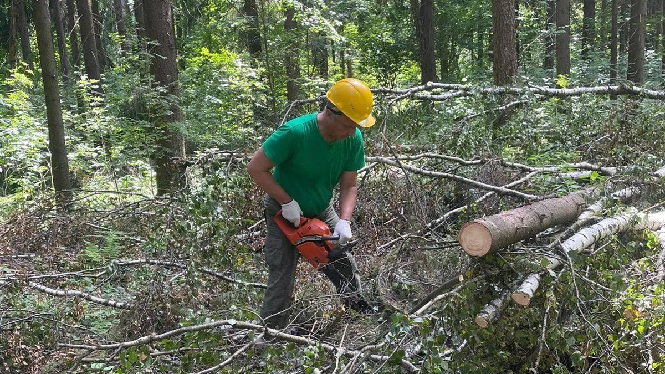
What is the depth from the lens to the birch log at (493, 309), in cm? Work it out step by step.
Edges: (476, 325), (511, 292)
True size across the view: about 22.7 cm
Size in pixels = sqrt((511 - 476)^2 + (325 - 292)^2) = 48 px
Focal length: about 470 px
Depth = focal length * true size / size in pixels = 470 * 22.7 / 48 = 222.3 cm
